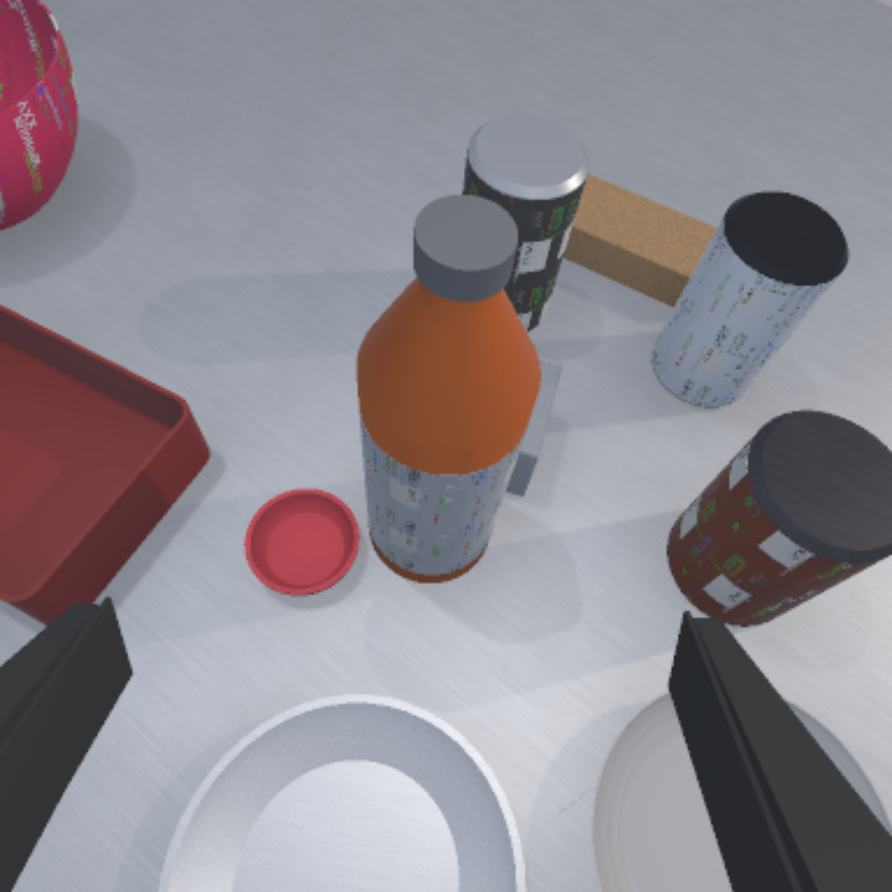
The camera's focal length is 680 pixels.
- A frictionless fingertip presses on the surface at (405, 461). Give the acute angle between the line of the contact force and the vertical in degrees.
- 90°
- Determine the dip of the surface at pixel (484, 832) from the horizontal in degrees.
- 23°
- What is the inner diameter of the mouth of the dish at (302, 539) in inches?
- 2 inches
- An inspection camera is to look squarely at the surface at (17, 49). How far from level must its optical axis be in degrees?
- 18°
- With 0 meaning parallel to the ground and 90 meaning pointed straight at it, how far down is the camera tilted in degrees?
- 61°
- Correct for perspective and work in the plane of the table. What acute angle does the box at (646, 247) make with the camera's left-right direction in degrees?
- 29°
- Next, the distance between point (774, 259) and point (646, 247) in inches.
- 5 inches
